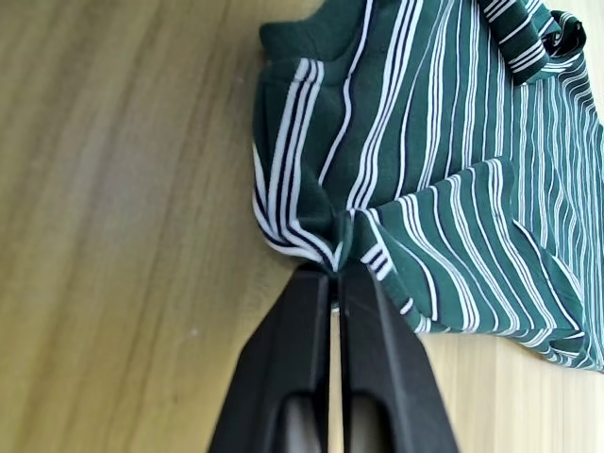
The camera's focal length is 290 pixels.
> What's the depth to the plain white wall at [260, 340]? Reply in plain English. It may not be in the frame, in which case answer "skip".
skip
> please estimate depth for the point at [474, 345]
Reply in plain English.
It's about 0.167 metres away.
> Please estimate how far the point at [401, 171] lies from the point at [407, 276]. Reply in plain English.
Close to 0.049 metres.
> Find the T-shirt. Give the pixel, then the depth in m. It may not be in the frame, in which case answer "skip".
[377, 142], 0.124 metres
